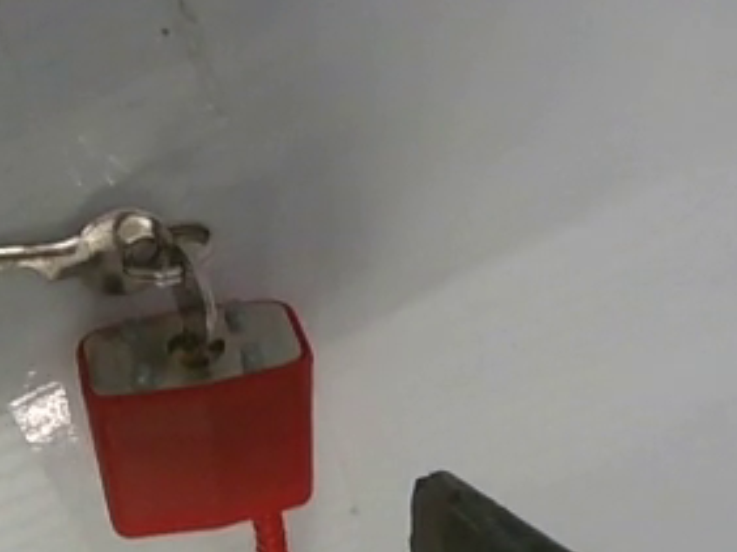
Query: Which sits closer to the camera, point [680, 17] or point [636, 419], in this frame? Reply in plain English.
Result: The nearer one is point [680, 17].
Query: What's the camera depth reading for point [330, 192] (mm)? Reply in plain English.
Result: Point [330, 192] sits about 163 mm away.
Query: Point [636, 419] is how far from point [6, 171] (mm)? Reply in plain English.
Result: approx 143 mm
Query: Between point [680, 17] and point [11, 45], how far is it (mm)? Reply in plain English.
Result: Estimated: 109 mm.
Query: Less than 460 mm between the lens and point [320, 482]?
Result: yep
